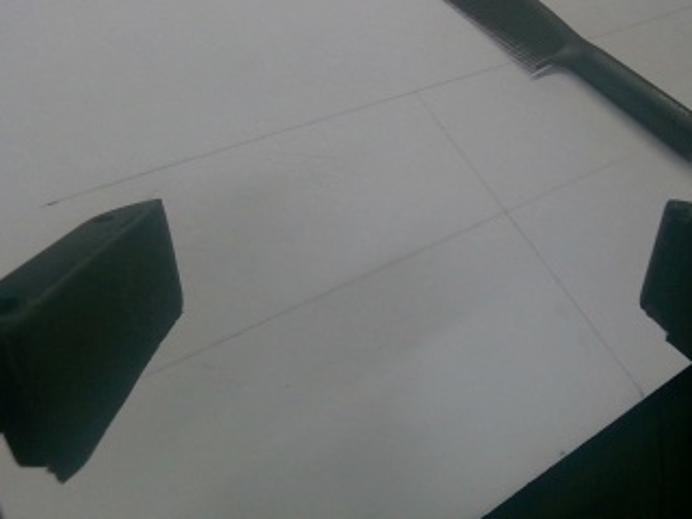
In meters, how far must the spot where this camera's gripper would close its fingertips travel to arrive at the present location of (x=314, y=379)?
0.104

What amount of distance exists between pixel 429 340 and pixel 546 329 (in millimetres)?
57

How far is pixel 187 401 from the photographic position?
0.185 metres

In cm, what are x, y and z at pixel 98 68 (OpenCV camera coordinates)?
(-13.2, -10.2, 26.0)

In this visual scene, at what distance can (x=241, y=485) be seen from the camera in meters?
0.173

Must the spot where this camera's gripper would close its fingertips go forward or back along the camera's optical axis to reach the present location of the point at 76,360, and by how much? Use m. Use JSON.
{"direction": "back", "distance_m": 0.041}

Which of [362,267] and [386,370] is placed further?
[362,267]

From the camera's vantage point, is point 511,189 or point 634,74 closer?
point 511,189

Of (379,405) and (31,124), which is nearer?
(379,405)

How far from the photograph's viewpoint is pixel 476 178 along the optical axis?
24.9 cm

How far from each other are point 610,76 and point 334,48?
0.569ft

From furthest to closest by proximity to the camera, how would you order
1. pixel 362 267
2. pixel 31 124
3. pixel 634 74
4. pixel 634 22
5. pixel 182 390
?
pixel 634 22 > pixel 634 74 > pixel 31 124 > pixel 362 267 > pixel 182 390

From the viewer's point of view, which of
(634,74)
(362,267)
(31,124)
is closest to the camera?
(362,267)

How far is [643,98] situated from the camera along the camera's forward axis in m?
0.271

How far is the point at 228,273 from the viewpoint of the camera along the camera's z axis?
21.1 cm

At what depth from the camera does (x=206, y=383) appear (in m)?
0.189

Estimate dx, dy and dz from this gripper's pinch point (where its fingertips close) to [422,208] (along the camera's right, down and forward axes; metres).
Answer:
(0.026, -0.021, 0.130)

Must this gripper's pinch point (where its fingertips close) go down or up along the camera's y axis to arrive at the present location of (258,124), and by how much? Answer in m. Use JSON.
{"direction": "up", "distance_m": 0.067}

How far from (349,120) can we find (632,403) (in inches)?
7.82

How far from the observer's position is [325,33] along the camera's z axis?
0.291 m

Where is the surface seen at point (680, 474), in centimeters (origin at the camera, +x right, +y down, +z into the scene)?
(14.1, 9.1, 18.6)

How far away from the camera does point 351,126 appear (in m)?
0.258

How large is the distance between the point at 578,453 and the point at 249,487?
132 mm

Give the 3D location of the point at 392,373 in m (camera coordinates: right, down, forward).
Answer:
(0.020, 0.048, 0.197)

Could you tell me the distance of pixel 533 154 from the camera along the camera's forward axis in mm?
261

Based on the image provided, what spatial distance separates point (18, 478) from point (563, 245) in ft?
0.813

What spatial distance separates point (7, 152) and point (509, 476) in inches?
10.43
